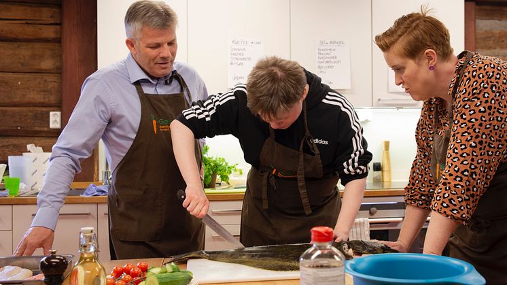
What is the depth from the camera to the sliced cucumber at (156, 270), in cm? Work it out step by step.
Opposite edges: (147, 271), (165, 269)
Actual size across the view ~ 4.6 cm
Apparent size = sqrt((165 - 147)**2 + (271 - 269)**2) = 18 px
Focal length ~ 520 px
Distance from the camera = focal length * actual size / apparent size = 520 * 4.6 / 18 = 132.9 cm
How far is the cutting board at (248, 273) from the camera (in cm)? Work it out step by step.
Opposite edges: (187, 269), (298, 270)
Actual size across the view ~ 31.5 cm
Apparent size = sqrt((298 - 187)**2 + (270 - 269)**2) = 111 px
Distance from the camera = focal length * actual size / apparent size = 520 * 31.5 / 111 = 147.6 cm
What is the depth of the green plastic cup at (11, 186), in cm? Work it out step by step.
Opposite edges: (12, 177), (12, 196)
Actual size across the view ~ 11.2 cm
Apparent size = 196 - 177 = 19 px
Distance from the camera = focal length * actual size / apparent size = 520 * 11.2 / 19 = 306.5 cm
